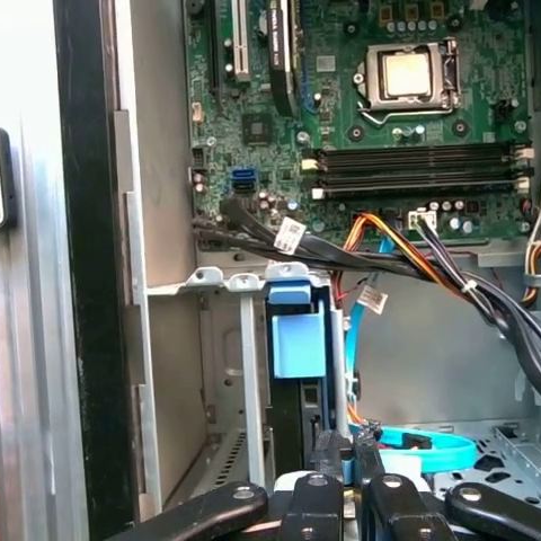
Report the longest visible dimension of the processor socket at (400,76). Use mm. 74 mm
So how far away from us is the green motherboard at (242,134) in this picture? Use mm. 319 mm
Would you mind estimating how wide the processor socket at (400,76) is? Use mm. 46 mm
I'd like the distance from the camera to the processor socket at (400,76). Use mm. 313 mm
